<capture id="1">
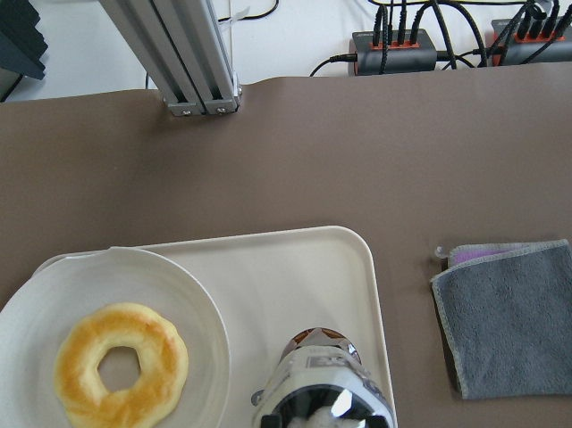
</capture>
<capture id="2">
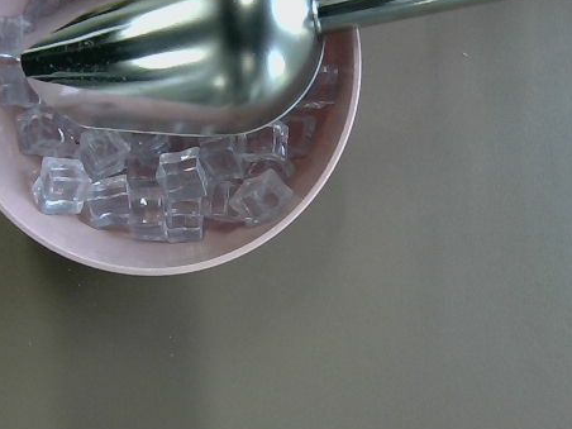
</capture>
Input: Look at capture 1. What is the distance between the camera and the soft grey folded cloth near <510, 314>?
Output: 35.3 cm
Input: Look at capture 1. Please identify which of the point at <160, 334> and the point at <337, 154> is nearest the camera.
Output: the point at <160, 334>
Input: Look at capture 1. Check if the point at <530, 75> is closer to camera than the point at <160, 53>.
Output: no
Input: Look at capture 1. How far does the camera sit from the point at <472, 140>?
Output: 39.2 cm
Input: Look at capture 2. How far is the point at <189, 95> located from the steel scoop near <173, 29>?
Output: 3.1 cm
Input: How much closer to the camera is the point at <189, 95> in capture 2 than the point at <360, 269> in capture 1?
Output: 7.8 cm
